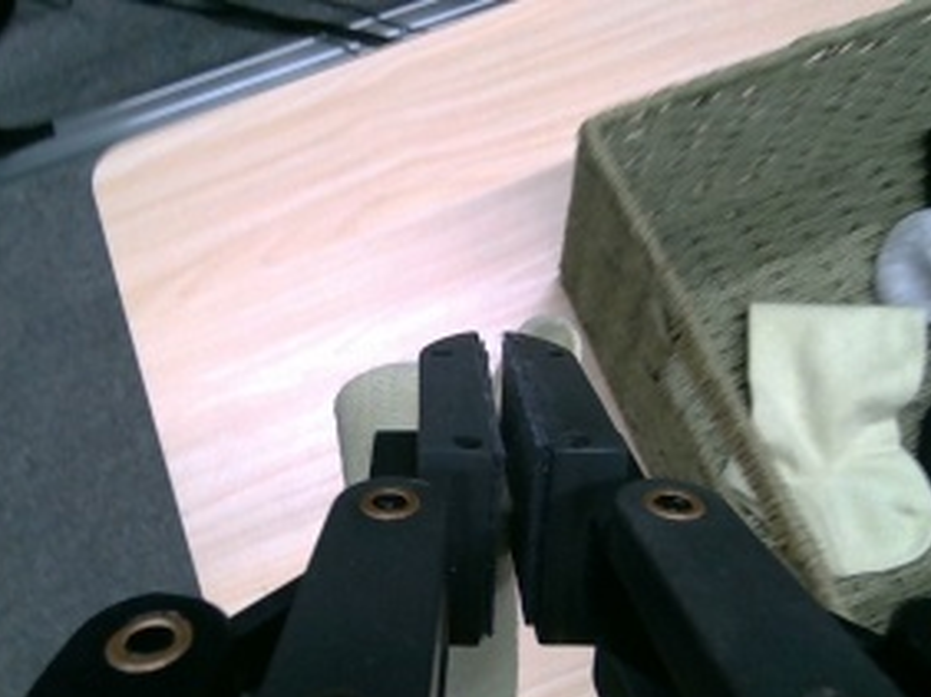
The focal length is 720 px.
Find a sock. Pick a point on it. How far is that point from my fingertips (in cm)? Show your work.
Where the fingertips would meet: at (506, 409), depth ≈ 11.2 cm
Sock: at (833, 355), depth ≈ 34.2 cm
Forward = object depth − fingertip depth = 34.2 − 11.2 = 23.0 cm
Right of the fingertips ≈ 17.8 cm
Down from the fingertips ≈ -2.2 cm
Straight-line distance = √(forward² + right² + down²) = √(23.0² + 17.8² + (-2.2)²) = 29.2 cm
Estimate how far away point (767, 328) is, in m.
0.35
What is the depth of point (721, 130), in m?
0.32
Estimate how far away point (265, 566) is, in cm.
35.2
